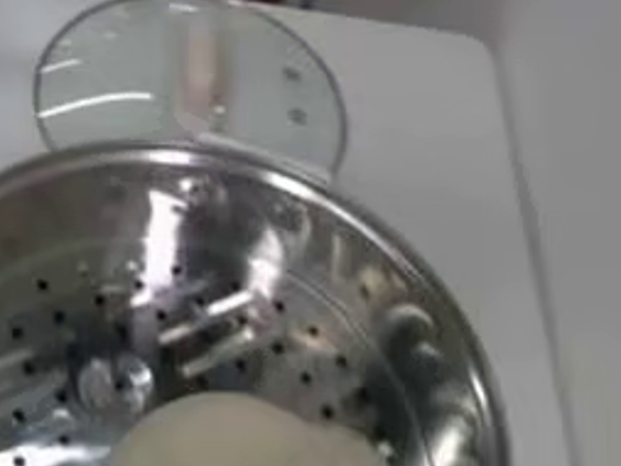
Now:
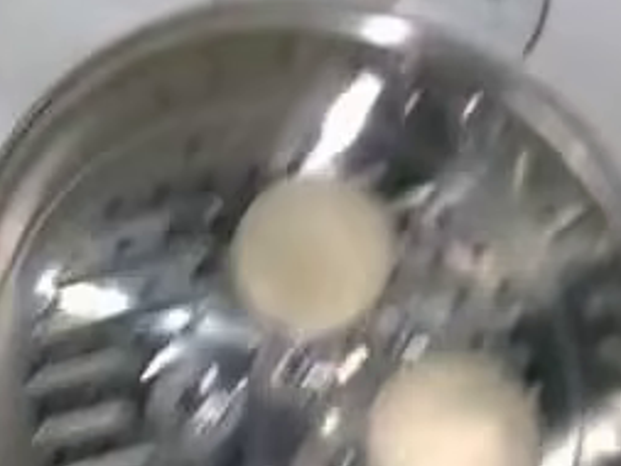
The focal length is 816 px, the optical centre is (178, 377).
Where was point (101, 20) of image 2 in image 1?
out of view
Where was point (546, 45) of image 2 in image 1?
[351, 165]
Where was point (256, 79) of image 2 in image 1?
[87, 217]
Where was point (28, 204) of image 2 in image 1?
out of view
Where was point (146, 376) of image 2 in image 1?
out of view
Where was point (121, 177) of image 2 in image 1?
out of view
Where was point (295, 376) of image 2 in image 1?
out of view
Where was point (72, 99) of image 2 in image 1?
out of view
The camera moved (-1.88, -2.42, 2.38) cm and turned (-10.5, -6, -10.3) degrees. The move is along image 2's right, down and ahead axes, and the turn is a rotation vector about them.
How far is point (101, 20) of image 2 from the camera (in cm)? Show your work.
Same point in image 1: out of view, so can't triangulate
Depth ≈ 60.5 cm
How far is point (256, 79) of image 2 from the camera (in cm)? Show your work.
Same point in image 1: (87, 217)
Lens distortion: small
Without the rotation = (87, 217) rotated by (10.5, 6, 10.3) degrees = (215, 49)
Shift in x = 215 − 256 = -41 px
Pixels from centre = 215 − 178 = 37 px
Depth = (focal length × move right − pixels from centre × move ahead) ÷ shift = (816 × (-1.88) − 37 × 2.38) ÷ (-41) = (-1534.08 − 88.06) ÷ (-41) = -1622.14 ÷ (-41) = 39.6 cm
